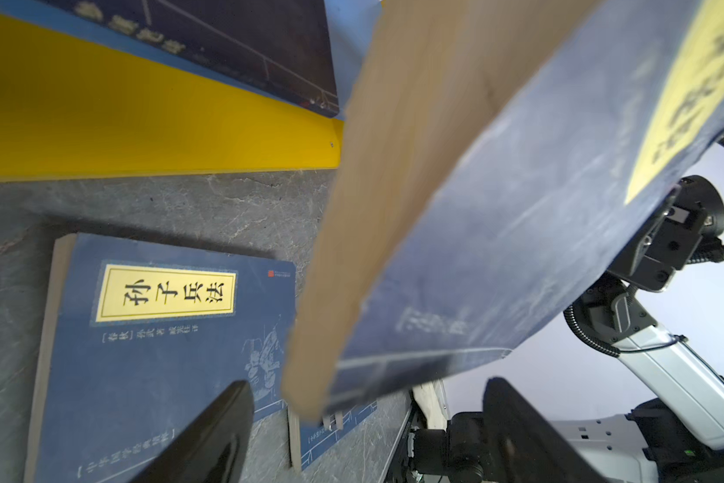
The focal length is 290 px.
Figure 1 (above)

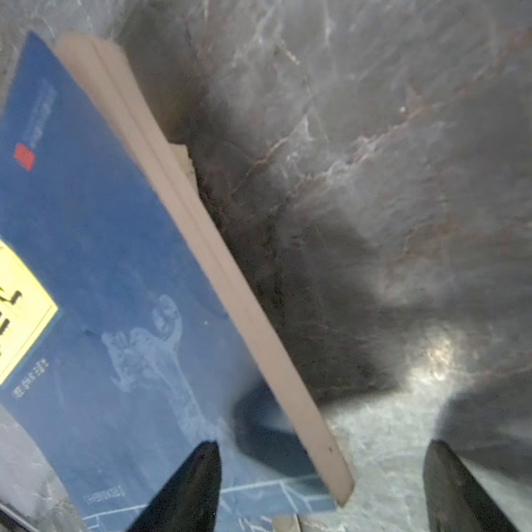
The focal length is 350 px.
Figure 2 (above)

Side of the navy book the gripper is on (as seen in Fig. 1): right
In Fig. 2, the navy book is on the left.
